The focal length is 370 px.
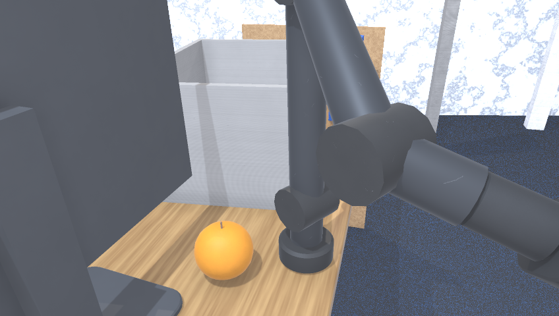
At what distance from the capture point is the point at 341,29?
1.009 ft

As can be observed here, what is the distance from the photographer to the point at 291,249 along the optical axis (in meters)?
0.51

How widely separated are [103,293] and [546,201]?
0.48 metres

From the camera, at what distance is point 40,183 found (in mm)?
318

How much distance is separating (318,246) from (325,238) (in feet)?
0.07

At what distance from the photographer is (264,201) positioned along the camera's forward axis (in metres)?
0.65

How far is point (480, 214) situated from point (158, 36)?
412mm

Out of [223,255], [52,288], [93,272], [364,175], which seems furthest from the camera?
[93,272]

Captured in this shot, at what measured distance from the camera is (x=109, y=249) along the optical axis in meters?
0.57

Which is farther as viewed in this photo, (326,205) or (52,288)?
(326,205)

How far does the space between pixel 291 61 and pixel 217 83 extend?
0.20 m

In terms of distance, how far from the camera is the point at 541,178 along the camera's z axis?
2274 mm

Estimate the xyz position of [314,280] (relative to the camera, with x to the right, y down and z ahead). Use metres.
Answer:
(0.048, 0.166, 0.504)

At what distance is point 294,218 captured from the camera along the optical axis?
0.48 meters

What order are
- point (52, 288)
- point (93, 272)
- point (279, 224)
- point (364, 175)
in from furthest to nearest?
point (279, 224) > point (93, 272) > point (52, 288) > point (364, 175)

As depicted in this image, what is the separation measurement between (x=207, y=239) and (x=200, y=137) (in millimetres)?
192

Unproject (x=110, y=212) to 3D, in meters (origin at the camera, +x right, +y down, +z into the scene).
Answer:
(-0.198, 0.064, 0.437)

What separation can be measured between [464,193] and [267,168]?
40.3 centimetres

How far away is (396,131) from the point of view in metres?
0.25

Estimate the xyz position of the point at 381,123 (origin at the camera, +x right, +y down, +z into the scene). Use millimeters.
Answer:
(68, -23, 251)

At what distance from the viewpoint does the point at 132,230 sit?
1.994ft

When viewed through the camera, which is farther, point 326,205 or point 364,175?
point 326,205

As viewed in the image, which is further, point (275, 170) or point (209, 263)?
point (275, 170)
